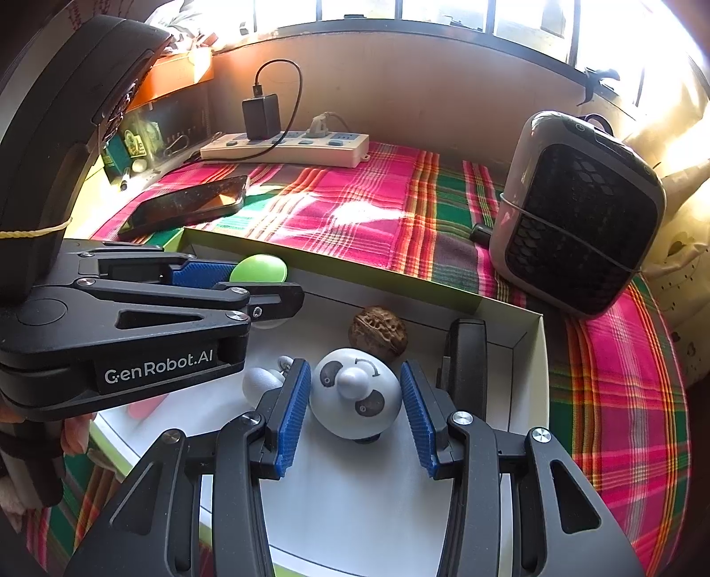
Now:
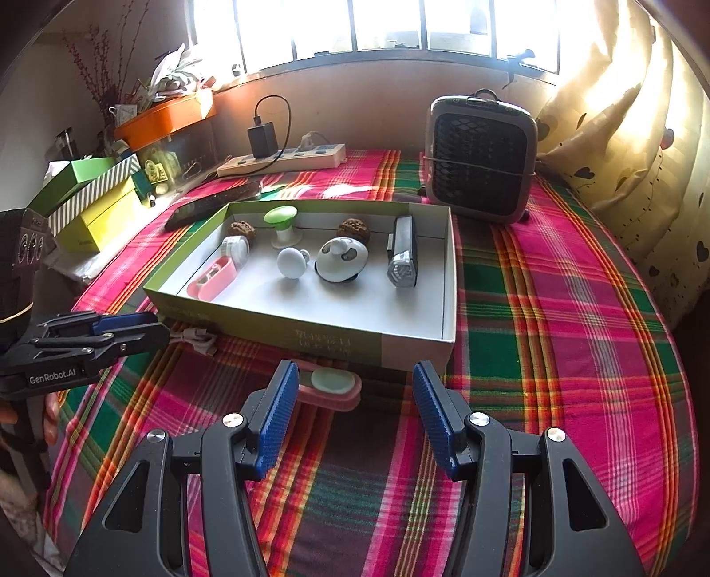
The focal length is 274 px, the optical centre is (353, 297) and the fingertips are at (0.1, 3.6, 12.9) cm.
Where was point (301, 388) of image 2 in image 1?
out of view
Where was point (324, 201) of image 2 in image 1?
[333, 254]
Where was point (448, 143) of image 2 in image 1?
[552, 191]
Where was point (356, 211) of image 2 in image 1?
[387, 289]
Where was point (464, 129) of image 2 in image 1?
[583, 180]
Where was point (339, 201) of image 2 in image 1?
[359, 264]
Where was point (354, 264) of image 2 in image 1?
[377, 420]
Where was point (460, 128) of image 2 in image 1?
[579, 176]
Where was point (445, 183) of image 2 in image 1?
[528, 252]
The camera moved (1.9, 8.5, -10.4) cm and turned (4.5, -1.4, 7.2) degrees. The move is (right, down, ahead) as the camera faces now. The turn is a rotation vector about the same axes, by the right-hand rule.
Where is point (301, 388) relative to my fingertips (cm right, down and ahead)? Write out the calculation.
Same point in image 1: out of view, so can't triangulate
Depth ≈ 13.6 cm
Right of the camera ≈ -2.7 cm
Down from the camera ≈ 4.7 cm
Offset = (right, down, depth) − fingertips = (-2.7, 4.7, 13.6) − (0.1, 3.6, 12.9) = (-2.8, 1.1, 0.7) cm
Would the fingertips close on that exact spot? maybe
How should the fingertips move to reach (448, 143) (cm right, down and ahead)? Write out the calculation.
Same point in image 1: (552, 191)
Lens distortion: too large to triangulate
Depth ≈ 22.7 cm
Right of the camera ≈ 9.4 cm
Down from the camera ≈ -15.2 cm
Offset = (right, down, depth) − fingertips = (9.4, -15.2, 22.7) − (0.1, 3.6, 12.9) = (9.3, -18.8, 9.8) cm
Would the fingertips close on that exact spot? no
